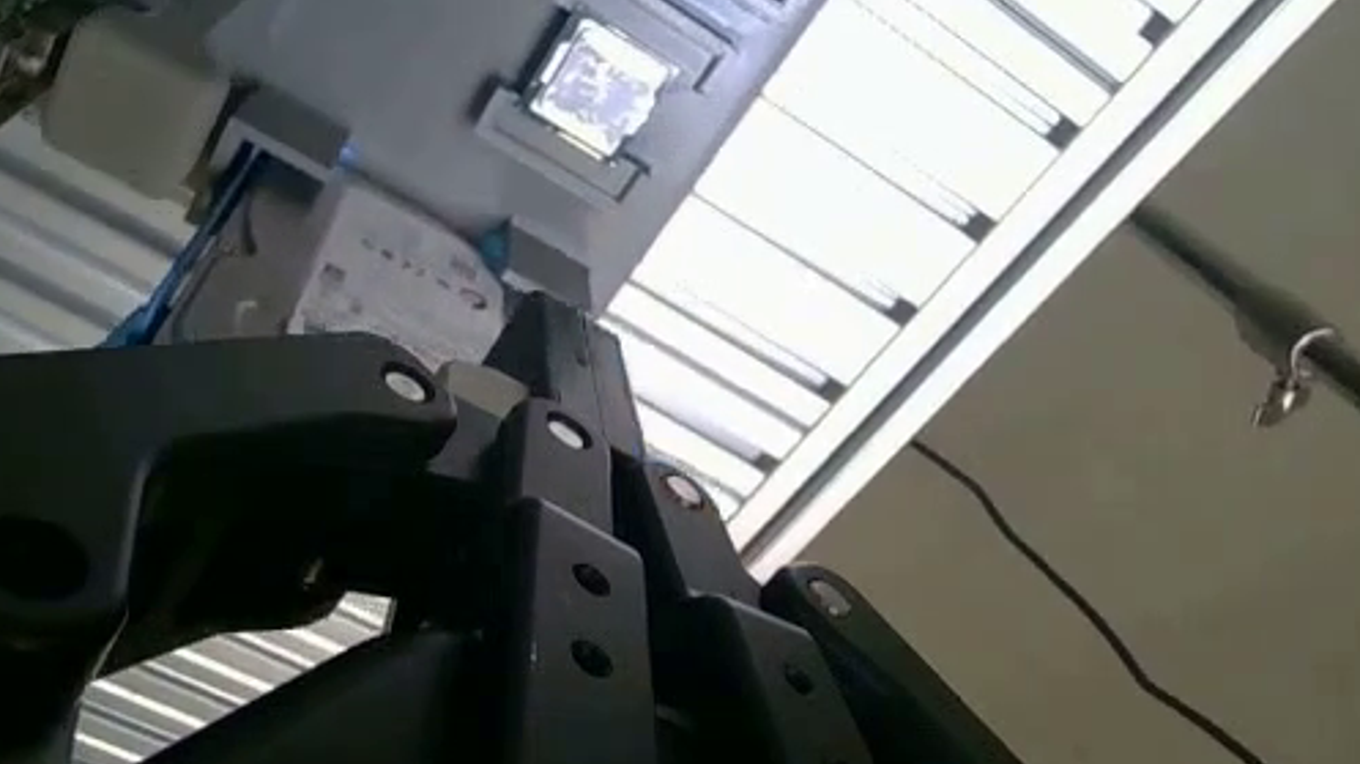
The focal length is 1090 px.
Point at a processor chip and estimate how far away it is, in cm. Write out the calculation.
Pixel: (597, 88)
Endpoints: (567, 138), (630, 39)
Apparent size = √((630 − 567)² + (138 − 39)²) = 117 px
Physical size ≈ 3.5 cm
Depth = focal length × physical size / apparent size = 1090 × 3.5 / 117 = 32.6 cm
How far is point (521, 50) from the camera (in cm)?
33.5
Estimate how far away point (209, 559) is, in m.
0.097
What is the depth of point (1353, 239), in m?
1.220
